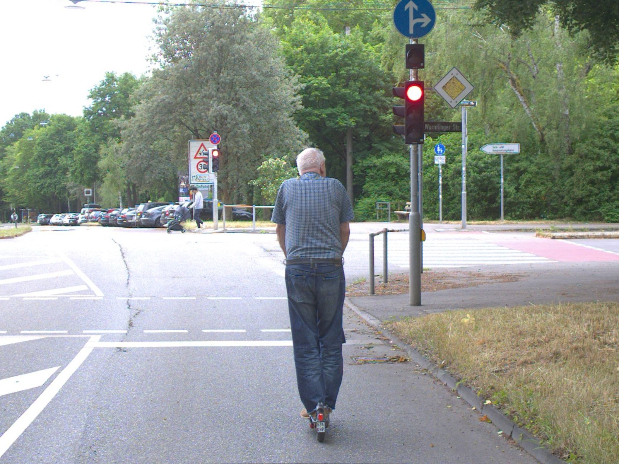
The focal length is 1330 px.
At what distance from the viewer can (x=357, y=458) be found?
8.26 meters

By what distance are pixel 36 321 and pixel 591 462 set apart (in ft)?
35.8

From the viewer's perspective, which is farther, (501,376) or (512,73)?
(512,73)

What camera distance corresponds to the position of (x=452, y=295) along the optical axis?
2027 cm

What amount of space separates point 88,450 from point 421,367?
16.4ft

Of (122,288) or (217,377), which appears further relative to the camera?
(122,288)

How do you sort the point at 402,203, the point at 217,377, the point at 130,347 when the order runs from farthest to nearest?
the point at 402,203 > the point at 130,347 > the point at 217,377

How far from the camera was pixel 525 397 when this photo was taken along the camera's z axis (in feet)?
30.5

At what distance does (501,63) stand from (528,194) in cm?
515

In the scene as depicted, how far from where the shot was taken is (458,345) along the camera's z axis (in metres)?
12.2

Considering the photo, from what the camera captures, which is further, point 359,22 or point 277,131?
point 359,22

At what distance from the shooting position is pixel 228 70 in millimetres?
58387

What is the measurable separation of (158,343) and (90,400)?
416 centimetres

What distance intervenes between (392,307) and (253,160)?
4025 centimetres

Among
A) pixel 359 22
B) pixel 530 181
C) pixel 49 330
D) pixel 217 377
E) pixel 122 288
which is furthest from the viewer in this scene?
pixel 359 22

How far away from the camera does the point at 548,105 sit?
162 ft

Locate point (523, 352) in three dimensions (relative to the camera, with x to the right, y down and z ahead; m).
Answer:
(1.84, 1.03, 11.43)

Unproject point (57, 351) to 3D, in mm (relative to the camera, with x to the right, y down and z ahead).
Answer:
(-2581, 1220, 13558)

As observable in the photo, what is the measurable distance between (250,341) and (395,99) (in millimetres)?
53466

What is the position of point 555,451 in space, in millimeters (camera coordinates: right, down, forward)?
(1458, 1291, 7882)

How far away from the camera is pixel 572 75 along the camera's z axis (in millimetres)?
50084

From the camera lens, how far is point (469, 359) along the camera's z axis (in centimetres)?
1147

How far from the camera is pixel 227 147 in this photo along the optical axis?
59121 millimetres
